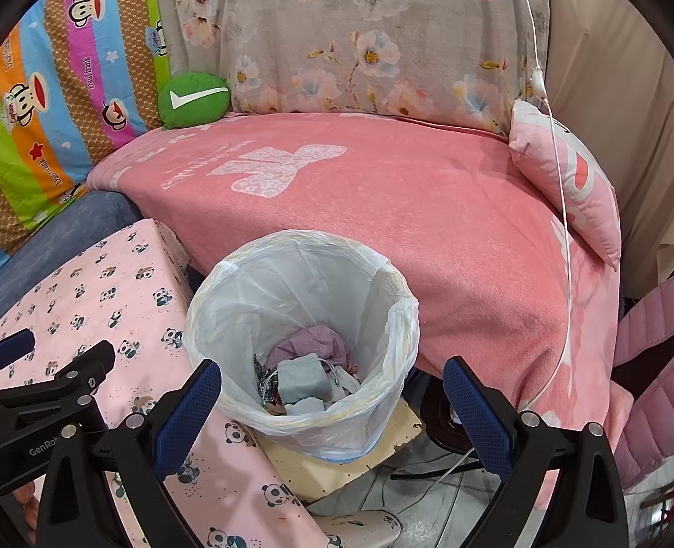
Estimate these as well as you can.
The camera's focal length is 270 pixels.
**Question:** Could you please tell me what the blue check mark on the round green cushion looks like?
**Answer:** The check mark on the green cushion is actually white, not blue.

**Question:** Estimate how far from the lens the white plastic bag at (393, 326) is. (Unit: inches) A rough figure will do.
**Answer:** 11 inches

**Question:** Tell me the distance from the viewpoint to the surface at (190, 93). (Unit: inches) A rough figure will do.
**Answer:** 36 inches

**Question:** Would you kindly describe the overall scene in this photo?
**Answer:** The photo shows an indoor space with a lined bin holding some crumpled items, placed in front of a seat or bed draped in a pink blanket. Colorful and floral fabrics hang or rest behind it, along with a couple of cushions. Black gripper arms with blue pads reach in from the lower edge.

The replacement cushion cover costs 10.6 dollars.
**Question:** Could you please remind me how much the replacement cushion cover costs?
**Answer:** 10.6 dollars

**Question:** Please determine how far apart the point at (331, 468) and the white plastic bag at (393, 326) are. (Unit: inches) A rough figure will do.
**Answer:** 11 inches

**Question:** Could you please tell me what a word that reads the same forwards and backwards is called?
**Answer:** A word that reads the same in both directions is called a palindrome.

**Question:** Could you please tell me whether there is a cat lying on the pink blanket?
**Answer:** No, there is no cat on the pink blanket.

